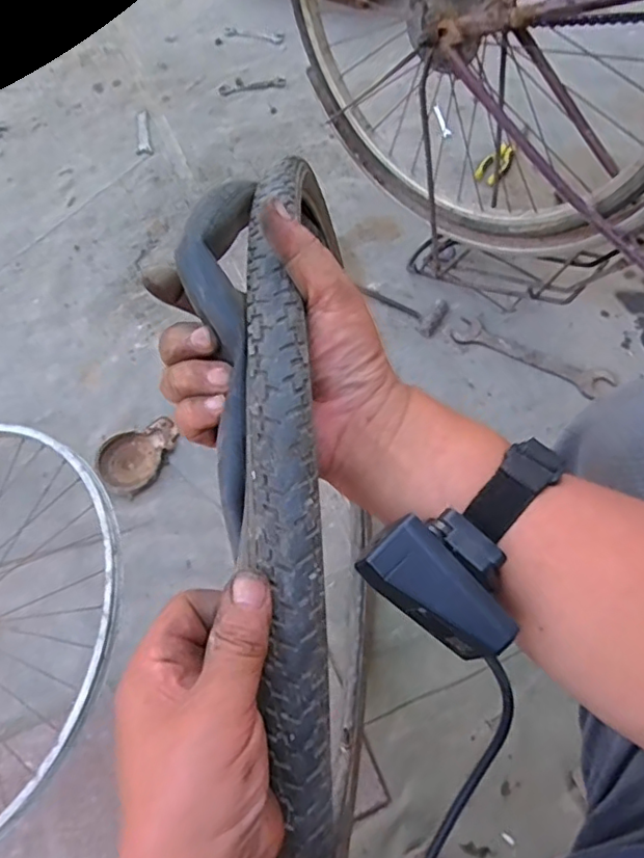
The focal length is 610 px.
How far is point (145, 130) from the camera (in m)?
1.34
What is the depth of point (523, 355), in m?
1.02
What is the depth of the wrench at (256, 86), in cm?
142.4
